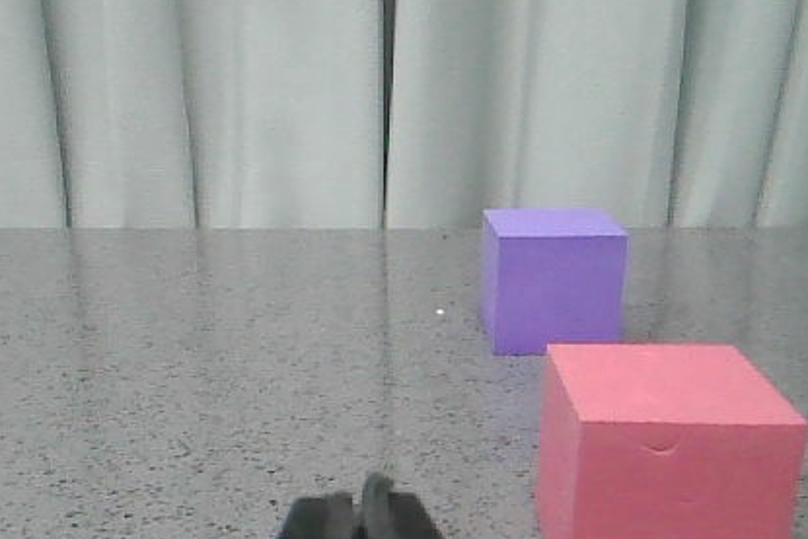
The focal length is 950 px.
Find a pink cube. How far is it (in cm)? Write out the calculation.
Position in the image: (670, 448)
Edges: (540, 474), (797, 482)
Size in pixels = sqrt((797 - 540)^2 + (482 - 474)^2) = 257 px
Physical size: about 7.6 cm
Depth = focal length * physical size / size in pixels = 950 * 7.6 / 257 = 28.1 cm
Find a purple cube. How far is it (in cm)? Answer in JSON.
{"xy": [553, 261], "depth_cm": 45.2}
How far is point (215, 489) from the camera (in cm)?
34.7
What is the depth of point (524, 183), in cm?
72.3
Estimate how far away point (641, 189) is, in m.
0.714
